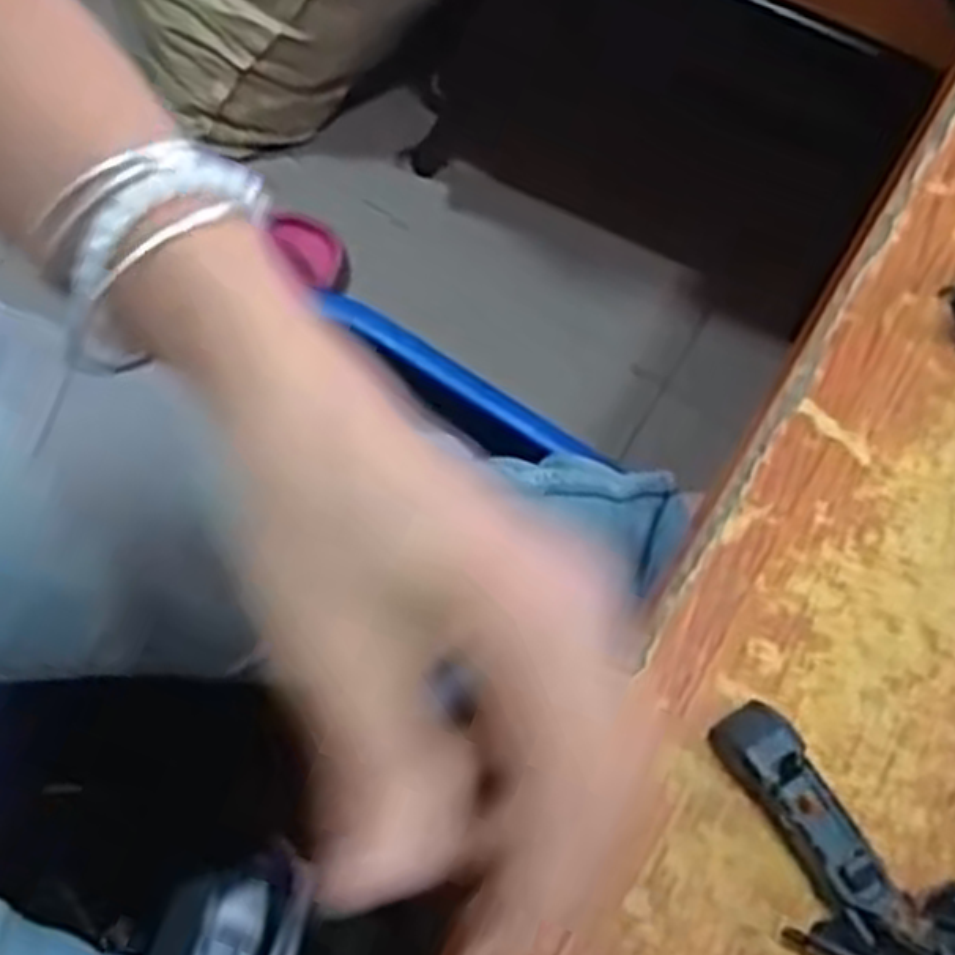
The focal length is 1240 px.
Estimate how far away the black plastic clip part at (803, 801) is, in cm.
33.6
